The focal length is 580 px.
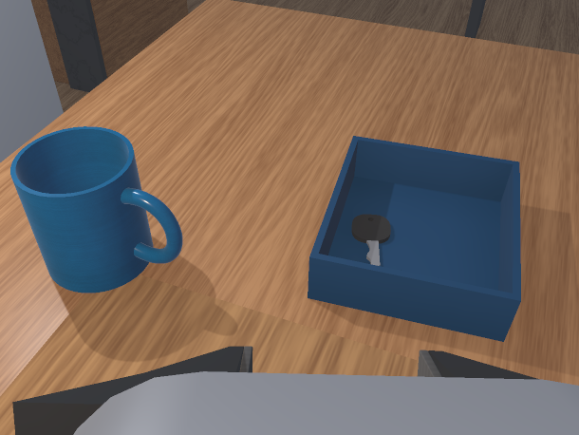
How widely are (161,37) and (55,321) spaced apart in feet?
1.352

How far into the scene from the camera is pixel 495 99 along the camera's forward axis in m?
0.574

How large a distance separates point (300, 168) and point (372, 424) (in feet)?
1.408

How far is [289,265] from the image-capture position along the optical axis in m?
0.404

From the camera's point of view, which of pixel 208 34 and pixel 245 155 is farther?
pixel 208 34

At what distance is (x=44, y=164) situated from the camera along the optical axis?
0.379 metres

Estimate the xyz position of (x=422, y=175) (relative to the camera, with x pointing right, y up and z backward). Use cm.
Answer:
(10.3, 3.3, -45.7)

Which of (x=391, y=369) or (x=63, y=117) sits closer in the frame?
(x=391, y=369)

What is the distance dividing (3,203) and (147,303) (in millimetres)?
165

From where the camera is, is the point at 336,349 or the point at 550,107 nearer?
the point at 336,349

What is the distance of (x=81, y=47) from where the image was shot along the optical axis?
229.0 centimetres

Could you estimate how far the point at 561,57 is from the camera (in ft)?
2.103

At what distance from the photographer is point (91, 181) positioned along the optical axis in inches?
16.05

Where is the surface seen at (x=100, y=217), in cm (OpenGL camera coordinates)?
(-11.3, 0.0, -34.5)

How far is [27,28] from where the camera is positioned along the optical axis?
899mm

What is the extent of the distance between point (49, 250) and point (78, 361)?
0.072m

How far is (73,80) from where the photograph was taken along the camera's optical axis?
2417mm
